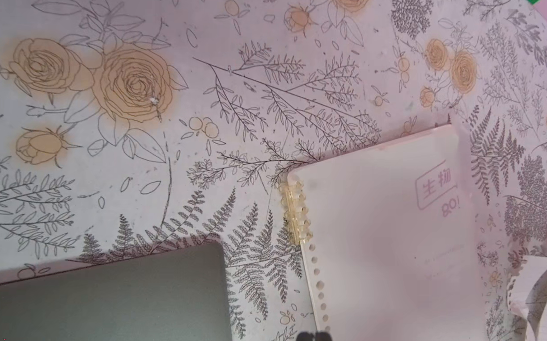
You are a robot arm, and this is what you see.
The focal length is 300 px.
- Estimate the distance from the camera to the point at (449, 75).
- The camera is 26.2 cm from the point at (449, 75).
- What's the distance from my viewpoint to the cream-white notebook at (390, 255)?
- It's roughly 24.6 cm from the lens.
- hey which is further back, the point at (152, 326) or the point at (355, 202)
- The point at (355, 202) lies farther out.
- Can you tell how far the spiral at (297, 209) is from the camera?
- Roughly 21.0 cm from the viewpoint.
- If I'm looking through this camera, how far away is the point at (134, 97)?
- About 18.4 cm from the camera.
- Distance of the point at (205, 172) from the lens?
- I'd estimate 19.6 cm.
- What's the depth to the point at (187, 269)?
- About 19.6 cm.
